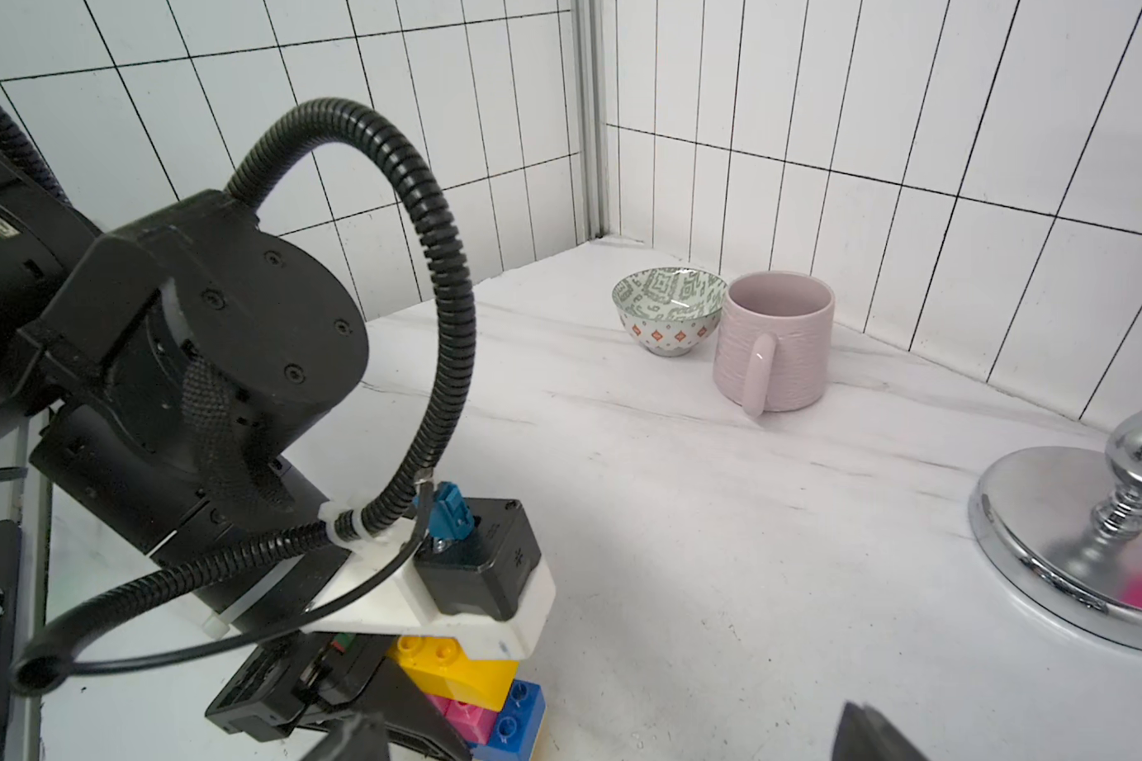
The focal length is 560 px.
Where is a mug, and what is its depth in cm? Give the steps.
Position in the image: (774, 334)
Endpoints: (766, 410), (780, 271)
Size in the image = √((780 − 766)² + (410 − 271)²) = 140 px
True size ≈ 11.9 cm
Distance from the camera = focal length × true size / size in the image = 560 × 11.9 / 140 = 47.6 cm
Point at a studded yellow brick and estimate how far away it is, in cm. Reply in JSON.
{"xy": [476, 682], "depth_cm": 23.4}
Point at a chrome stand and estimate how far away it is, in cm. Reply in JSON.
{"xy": [1104, 537], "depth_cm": 34.6}
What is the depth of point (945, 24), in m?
0.45
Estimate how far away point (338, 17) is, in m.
0.59
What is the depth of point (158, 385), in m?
0.17
